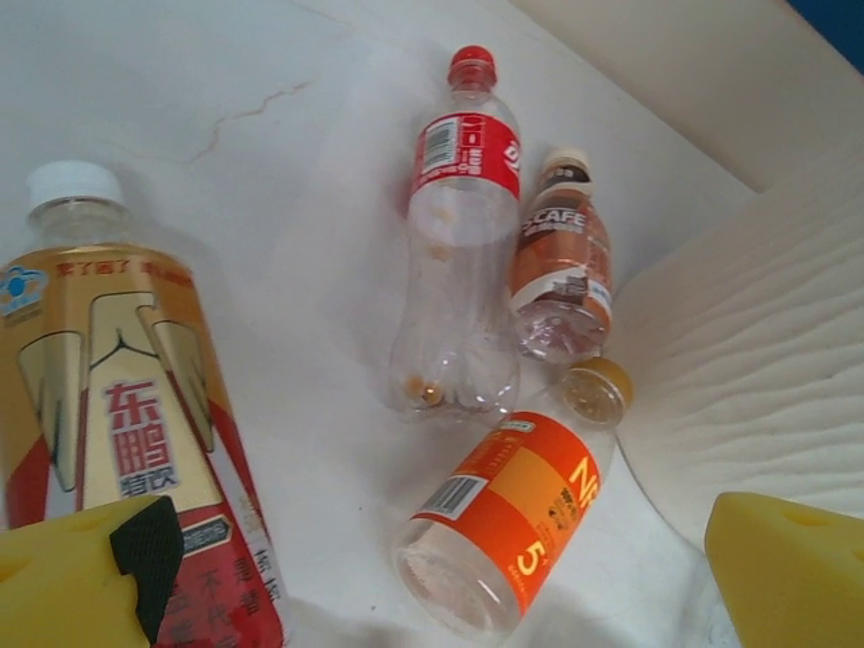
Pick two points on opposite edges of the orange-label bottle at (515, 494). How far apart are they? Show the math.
Physical span: about 5.3 cm
Opposite edges: (469, 454), (567, 539)
Span in pixels = sqrt((567 - 469)^2 + (539 - 454)^2) = 130 px
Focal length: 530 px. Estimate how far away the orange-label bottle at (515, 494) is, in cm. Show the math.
Distance = focal length * physical span / span in pixels = 530 * 5.3 / 130 = 21.6 cm
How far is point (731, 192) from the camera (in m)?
0.525
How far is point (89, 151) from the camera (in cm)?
23.8
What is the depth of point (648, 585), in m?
0.294
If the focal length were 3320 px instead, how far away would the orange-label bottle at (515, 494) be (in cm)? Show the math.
Distance = focal length * physical span / span in pixels = 3320 * 5.3 / 130 = 135.4 cm
